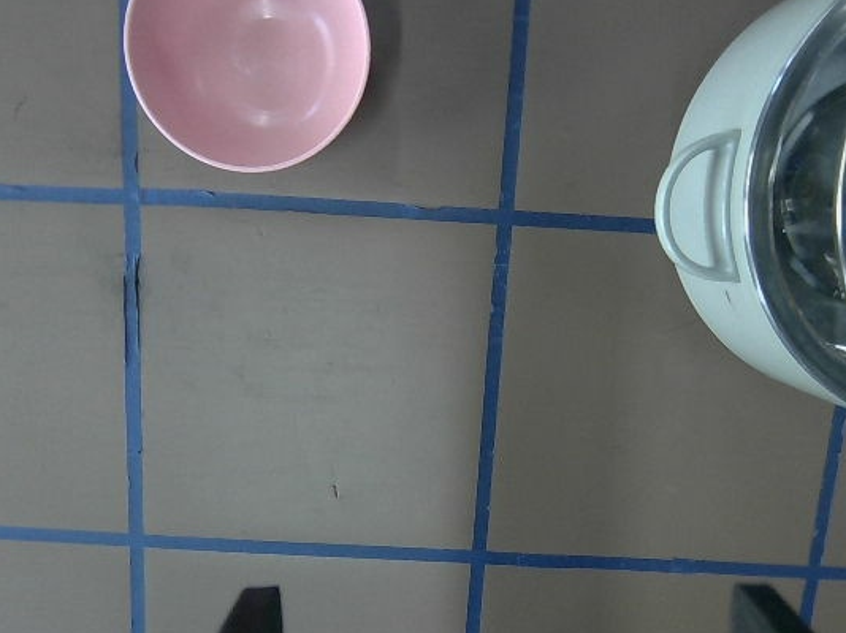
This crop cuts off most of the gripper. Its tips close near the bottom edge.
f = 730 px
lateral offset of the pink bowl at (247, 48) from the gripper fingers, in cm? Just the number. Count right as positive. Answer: -13.2
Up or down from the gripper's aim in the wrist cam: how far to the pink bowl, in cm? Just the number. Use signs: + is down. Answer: -20.4
